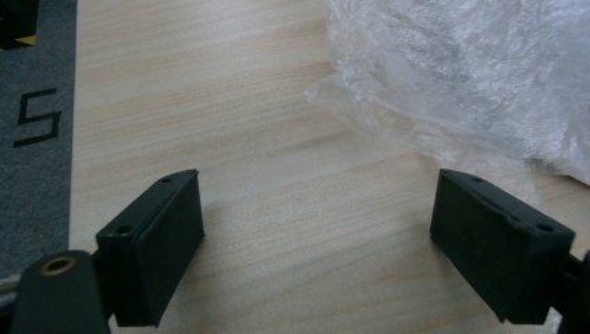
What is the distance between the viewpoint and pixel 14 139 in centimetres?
82.3

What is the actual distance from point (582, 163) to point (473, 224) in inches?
3.51

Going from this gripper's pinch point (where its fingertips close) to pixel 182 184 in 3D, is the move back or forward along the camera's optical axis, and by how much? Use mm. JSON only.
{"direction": "back", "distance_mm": 32}

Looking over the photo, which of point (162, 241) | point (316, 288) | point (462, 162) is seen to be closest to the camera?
point (162, 241)

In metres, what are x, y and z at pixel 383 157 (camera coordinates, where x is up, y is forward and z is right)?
(0.004, 0.129, 0.038)

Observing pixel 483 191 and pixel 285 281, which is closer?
pixel 483 191

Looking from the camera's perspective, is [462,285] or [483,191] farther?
[462,285]

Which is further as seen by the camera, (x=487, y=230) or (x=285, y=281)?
(x=285, y=281)

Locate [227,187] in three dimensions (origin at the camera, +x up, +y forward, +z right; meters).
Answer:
(-0.008, 0.118, -0.026)

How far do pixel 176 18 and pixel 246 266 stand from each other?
0.130m

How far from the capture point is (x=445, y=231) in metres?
0.090

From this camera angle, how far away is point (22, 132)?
0.832m

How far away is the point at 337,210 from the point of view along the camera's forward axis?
117mm

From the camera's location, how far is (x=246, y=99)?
5.41 inches

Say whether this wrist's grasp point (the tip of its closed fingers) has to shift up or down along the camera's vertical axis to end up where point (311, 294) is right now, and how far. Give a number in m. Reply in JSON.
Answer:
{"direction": "down", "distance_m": 0.036}

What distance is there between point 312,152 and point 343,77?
0.142 ft

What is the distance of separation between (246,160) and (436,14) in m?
0.130

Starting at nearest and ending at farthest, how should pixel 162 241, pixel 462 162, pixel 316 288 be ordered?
pixel 162 241, pixel 316 288, pixel 462 162

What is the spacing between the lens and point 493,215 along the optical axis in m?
0.071

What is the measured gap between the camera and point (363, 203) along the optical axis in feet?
0.391

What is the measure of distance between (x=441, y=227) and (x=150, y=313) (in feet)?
0.276

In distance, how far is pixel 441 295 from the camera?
10.5 centimetres

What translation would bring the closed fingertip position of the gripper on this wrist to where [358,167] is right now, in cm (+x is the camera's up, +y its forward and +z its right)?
(0.7, 1.3, 1.7)

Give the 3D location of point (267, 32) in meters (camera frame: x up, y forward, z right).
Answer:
(0.068, 0.152, -0.014)

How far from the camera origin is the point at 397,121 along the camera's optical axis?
13.3 centimetres

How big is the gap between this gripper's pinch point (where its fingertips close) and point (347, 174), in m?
0.017

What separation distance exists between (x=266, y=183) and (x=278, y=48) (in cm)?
7.0
